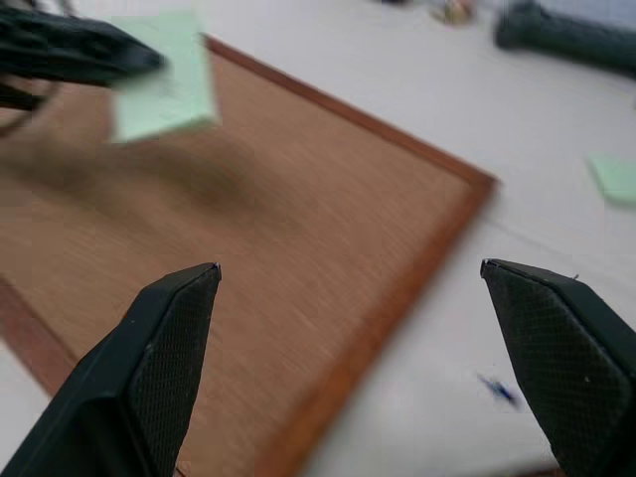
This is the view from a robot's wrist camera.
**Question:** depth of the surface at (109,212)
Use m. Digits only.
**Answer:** 0.251

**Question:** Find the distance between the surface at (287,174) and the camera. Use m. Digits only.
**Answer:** 0.285

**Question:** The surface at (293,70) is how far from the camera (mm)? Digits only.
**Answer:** 390

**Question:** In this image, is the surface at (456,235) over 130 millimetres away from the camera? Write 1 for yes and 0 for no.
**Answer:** 1

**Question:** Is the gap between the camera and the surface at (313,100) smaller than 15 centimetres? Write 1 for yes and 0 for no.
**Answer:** 0

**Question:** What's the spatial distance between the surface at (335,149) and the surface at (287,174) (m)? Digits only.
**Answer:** 0.048

